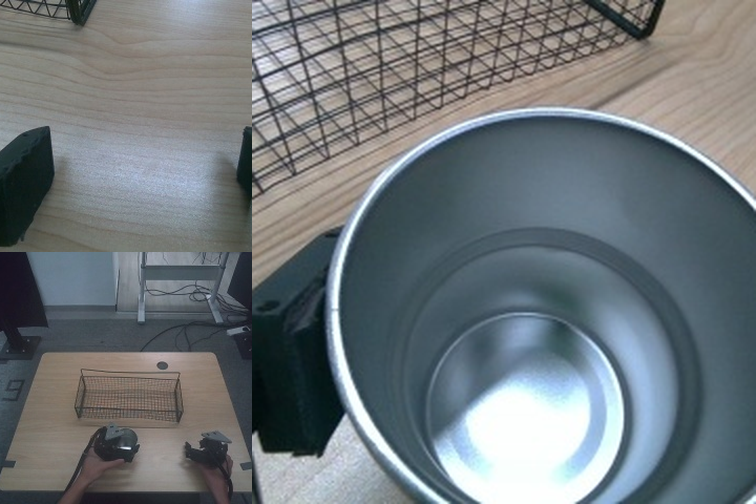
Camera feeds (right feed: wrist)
Estimate the distance between the camera and the steel cup at (x=572, y=315). (Unit: m) Tell me briefly.
Answer: That's 0.12 m.
Checking: how far is the spot at pixel (x=475, y=414) from the steel cup at (x=572, y=315), in m? Tell me briefly.
Answer: Somewhere around 0.03 m.
What's the depth of the spot at pixel (x=706, y=324) in this frame, in m? Tell me briefly.
Answer: Around 0.09 m.
depth of the spot at pixel (x=315, y=85)
(Unit: m) Tell me briefly.
Answer: Depth: 0.21 m.
Give the depth of the spot at pixel (x=475, y=414) relative to the camera. (Unit: m) Tell me briefly.
Answer: Looks like 0.11 m.
Would you say the spot at pixel (x=654, y=76) is behind the spot at pixel (x=698, y=383), depth-wise, from the camera's view? Yes or no?
Answer: Yes
Distance of the spot at pixel (x=333, y=146) from the lens, in m? Tell me briefly.
Answer: 0.19 m, roughly.
